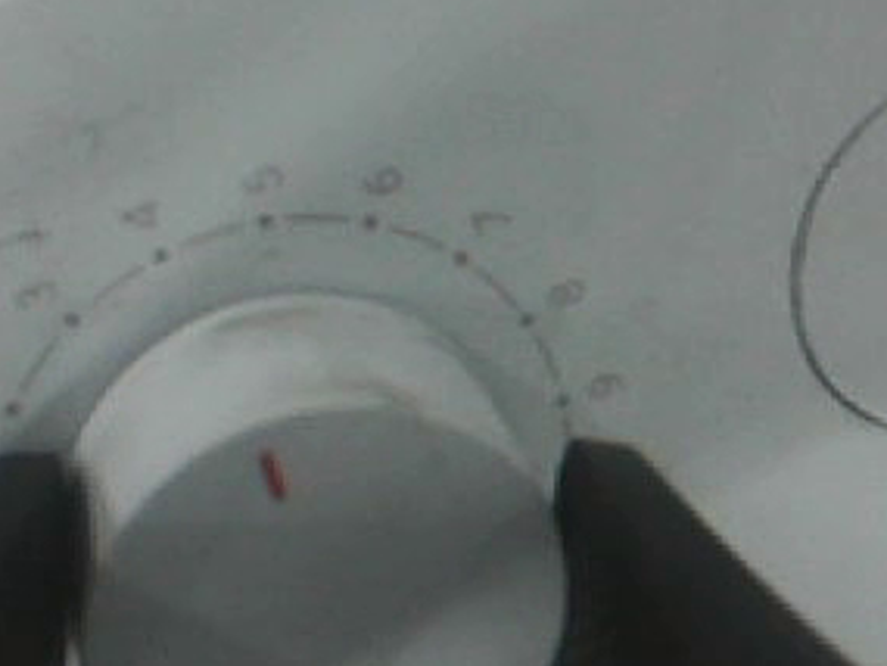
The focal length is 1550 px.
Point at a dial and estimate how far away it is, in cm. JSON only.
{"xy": [312, 564], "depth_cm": 10.9}
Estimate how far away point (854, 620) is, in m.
0.144
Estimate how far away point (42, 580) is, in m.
0.107
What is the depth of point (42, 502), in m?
0.109
